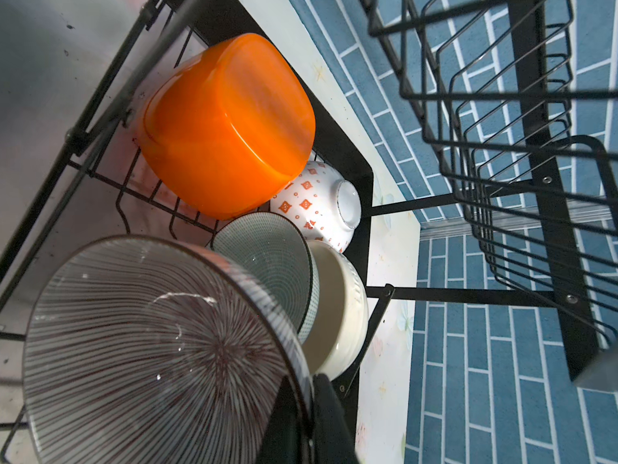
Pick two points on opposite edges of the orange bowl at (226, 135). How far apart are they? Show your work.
Real size ≈ 11.9 cm
Edges: (163, 181), (295, 76)
Size in pixels = √((295 - 163)² + (181 - 76)²) = 169 px
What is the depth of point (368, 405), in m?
0.42
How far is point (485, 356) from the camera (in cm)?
55.1
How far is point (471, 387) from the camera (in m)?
0.54
